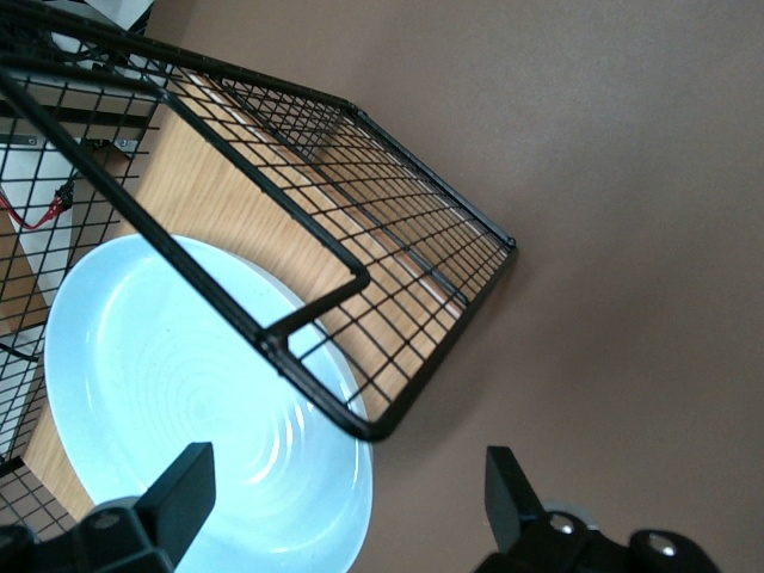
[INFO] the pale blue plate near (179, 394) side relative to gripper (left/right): Left
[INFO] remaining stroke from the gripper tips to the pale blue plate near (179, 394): 0.068 m
